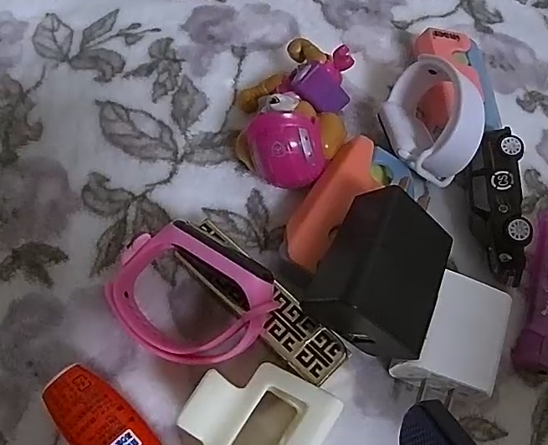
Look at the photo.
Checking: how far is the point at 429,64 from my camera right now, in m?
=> 0.233
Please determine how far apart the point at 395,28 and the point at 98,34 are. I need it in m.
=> 0.176
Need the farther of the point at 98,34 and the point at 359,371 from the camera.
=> point at 98,34
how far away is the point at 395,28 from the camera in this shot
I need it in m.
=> 0.292
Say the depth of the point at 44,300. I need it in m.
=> 0.203
